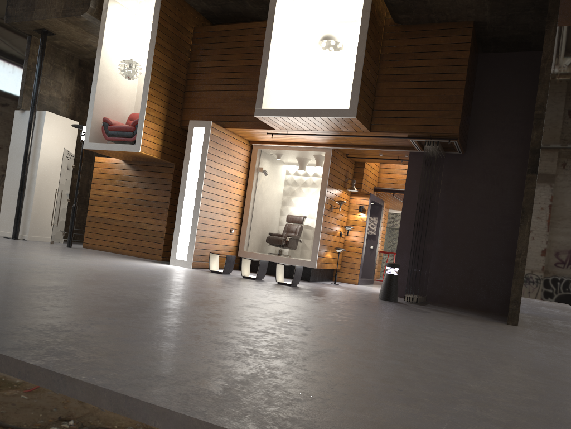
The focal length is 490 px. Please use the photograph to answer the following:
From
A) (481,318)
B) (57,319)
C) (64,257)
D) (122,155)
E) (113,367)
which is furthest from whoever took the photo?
(122,155)

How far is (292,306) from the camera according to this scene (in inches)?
242

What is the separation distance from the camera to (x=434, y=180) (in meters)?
9.04

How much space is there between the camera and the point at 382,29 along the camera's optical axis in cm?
925

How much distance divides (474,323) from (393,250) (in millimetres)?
13827

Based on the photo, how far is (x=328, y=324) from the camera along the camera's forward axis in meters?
5.06

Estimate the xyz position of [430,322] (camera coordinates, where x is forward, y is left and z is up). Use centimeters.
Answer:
(644, -189, -108)

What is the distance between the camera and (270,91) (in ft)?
31.0

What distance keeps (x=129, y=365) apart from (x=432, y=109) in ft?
25.3

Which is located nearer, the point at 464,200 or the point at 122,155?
the point at 464,200

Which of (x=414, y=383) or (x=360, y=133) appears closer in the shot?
(x=414, y=383)

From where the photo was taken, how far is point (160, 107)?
34.5 feet

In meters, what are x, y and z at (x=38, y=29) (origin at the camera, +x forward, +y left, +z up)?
(11.88, 5.95, 5.03)

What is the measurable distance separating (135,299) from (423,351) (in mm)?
2796

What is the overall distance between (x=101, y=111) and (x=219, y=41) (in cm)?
304

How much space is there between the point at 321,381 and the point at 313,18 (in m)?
9.58

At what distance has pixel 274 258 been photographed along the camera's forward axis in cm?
1136

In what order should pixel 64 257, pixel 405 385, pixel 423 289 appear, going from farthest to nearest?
pixel 423 289
pixel 64 257
pixel 405 385

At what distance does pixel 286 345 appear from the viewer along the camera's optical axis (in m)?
3.69

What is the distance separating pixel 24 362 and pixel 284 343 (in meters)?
1.85

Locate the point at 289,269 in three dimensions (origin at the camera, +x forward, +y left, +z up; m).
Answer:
(11.39, -0.10, -0.70)

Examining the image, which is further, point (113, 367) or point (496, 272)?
point (496, 272)

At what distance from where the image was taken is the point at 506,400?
2950mm
